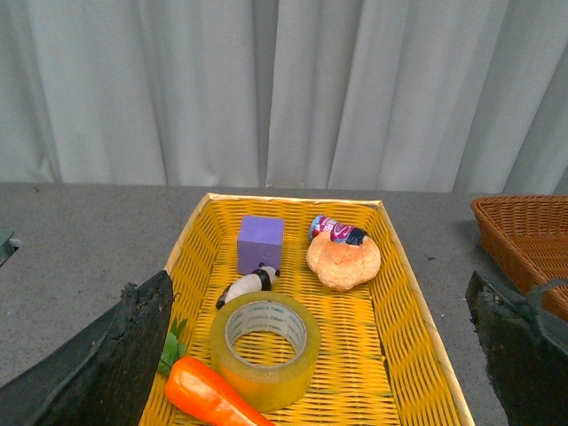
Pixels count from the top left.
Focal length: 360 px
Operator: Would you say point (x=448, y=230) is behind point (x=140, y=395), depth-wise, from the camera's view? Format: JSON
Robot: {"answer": true}
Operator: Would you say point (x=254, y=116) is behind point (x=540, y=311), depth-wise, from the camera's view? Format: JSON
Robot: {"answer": true}
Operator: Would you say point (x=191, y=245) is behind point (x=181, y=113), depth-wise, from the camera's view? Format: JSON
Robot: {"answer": false}
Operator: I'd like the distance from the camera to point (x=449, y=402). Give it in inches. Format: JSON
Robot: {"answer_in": 11.7}
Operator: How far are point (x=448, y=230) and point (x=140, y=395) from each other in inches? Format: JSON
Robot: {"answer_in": 24.8}
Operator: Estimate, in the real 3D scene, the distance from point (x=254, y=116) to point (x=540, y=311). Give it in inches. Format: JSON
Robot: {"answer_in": 23.6}
